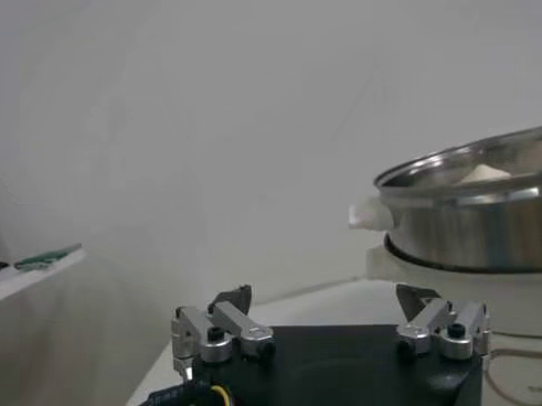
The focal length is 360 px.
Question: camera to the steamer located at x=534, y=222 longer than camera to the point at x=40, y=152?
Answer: Nope.

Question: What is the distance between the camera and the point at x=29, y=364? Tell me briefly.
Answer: In camera coordinates, the point at x=29, y=364 has a depth of 0.826 m.

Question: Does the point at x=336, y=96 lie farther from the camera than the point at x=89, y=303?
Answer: Nope.

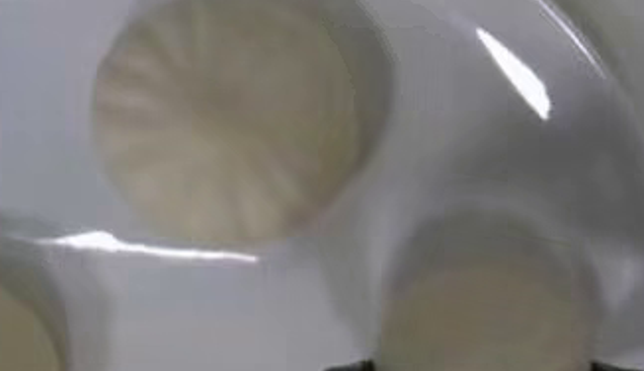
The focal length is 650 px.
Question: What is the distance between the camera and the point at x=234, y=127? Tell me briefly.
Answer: In camera coordinates, the point at x=234, y=127 has a depth of 0.219 m.

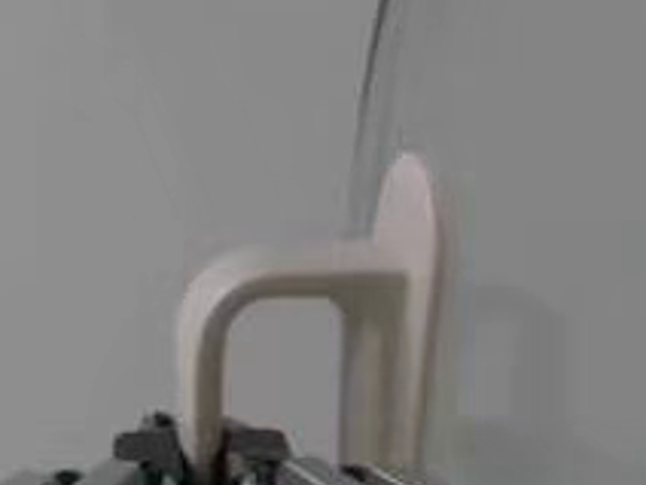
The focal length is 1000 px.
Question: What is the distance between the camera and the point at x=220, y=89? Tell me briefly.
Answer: In camera coordinates, the point at x=220, y=89 has a depth of 0.555 m.

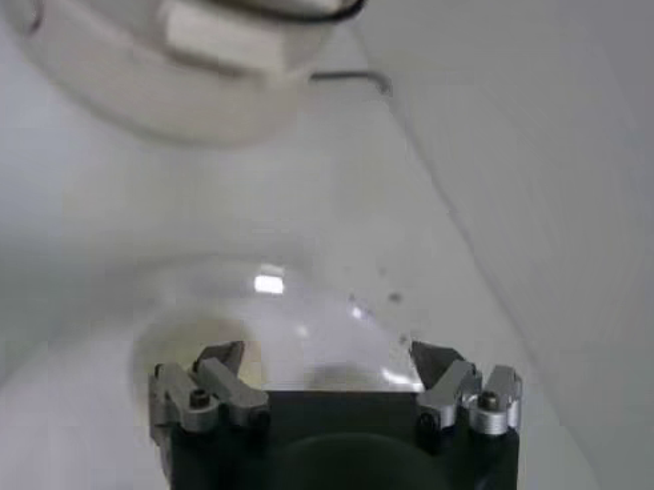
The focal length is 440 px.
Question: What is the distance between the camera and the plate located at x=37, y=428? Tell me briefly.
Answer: In camera coordinates, the plate located at x=37, y=428 has a depth of 0.228 m.

